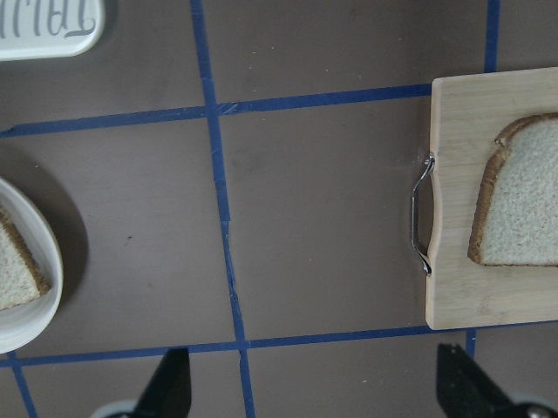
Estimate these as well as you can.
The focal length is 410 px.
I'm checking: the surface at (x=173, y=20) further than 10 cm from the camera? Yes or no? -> Yes.
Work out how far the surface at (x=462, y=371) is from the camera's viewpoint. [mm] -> 124
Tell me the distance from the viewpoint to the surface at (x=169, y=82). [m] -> 0.342
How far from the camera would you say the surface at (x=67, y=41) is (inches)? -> 13.0
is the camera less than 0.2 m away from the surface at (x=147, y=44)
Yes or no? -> No.
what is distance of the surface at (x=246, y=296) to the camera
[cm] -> 40.4
